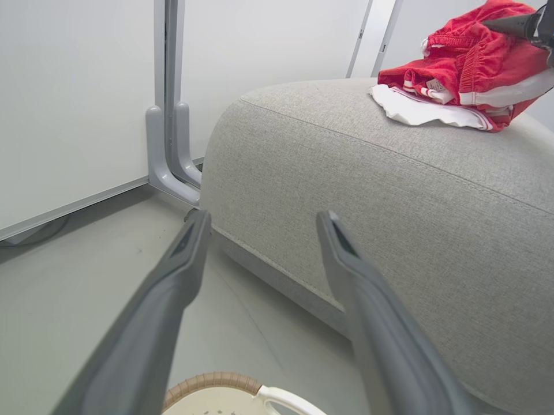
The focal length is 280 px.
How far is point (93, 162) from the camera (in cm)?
54.1
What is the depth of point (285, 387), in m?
0.405
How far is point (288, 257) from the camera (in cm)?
41.0
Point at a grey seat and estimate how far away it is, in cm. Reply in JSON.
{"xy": [494, 226], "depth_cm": 26.2}
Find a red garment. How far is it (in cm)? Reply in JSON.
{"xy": [486, 65], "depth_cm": 33.7}
